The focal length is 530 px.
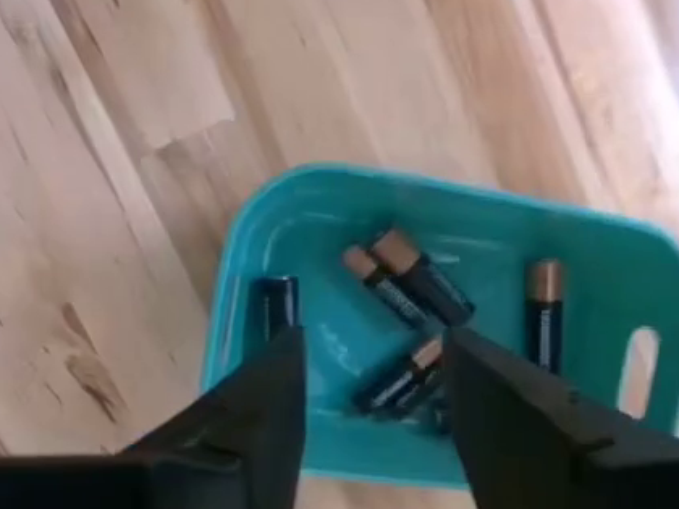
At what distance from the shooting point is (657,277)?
182mm

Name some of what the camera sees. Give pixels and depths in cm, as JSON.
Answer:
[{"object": "teal tray", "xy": [492, 265], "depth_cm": 22.5}]

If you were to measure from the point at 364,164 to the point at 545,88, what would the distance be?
8.6 cm

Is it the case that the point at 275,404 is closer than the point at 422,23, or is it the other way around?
the point at 275,404

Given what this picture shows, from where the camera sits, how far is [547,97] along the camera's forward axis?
226mm

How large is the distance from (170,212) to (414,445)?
0.133 metres

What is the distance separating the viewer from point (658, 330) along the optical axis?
186mm

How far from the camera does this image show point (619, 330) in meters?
0.205

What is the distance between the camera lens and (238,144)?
20.7cm

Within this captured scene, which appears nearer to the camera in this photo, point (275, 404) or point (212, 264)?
point (275, 404)

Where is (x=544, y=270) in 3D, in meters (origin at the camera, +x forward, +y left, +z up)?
(0.219, -0.085, -0.007)

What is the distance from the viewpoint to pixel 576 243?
19.6 centimetres

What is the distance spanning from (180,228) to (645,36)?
216 mm

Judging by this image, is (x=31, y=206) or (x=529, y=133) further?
(x=529, y=133)

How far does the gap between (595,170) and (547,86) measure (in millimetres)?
43

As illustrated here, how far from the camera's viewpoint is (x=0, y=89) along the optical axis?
0.193 m

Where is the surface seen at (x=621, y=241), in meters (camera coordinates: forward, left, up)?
(0.180, -0.096, 0.004)

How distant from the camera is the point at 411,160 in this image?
21.8cm
